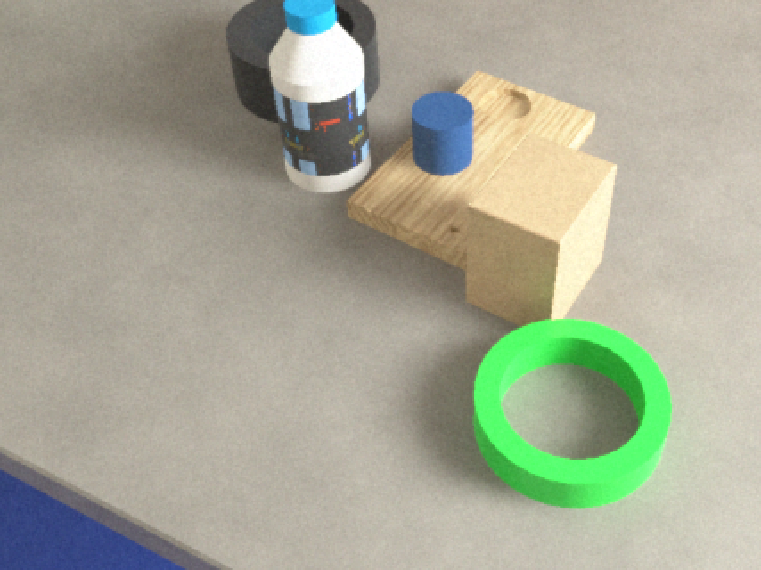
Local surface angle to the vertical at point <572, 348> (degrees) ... 0
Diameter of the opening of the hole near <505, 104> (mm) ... 37
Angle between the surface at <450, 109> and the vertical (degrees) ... 90
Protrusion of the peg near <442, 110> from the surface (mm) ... 39
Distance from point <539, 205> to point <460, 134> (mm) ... 114
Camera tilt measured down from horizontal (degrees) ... 49
